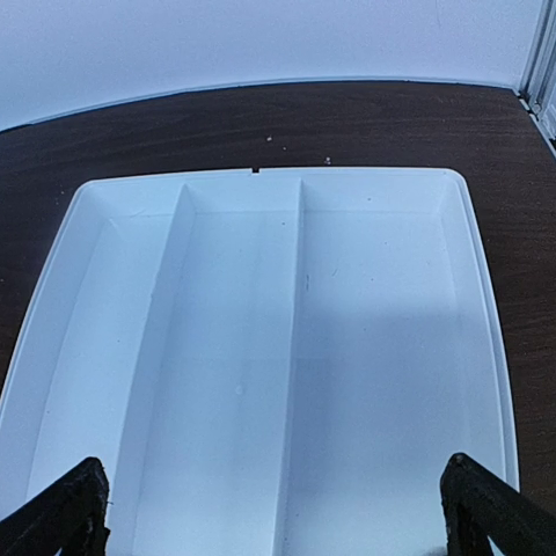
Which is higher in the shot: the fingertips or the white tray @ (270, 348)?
The white tray @ (270, 348).
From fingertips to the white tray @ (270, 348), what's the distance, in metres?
Roughly 0.134 metres.
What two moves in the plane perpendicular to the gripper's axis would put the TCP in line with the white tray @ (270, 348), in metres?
Left 0.002 metres and down 0.042 metres.
